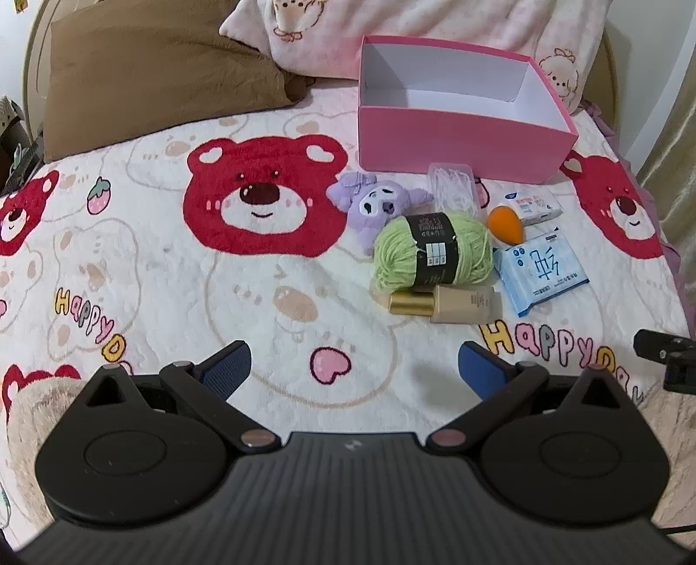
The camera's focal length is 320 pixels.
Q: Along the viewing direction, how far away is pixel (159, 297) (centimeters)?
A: The camera is 33.5 centimeters from pixel (159, 297).
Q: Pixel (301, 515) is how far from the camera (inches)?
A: About 1.6 inches from the camera.
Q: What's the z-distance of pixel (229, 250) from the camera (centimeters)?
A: Its depth is about 36.4 centimeters.
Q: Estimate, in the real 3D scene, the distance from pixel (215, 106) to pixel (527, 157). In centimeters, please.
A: roughly 47.8 centimeters
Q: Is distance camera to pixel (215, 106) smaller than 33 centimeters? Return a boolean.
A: false
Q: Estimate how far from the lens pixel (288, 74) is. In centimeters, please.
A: 46.5 centimeters, roughly.
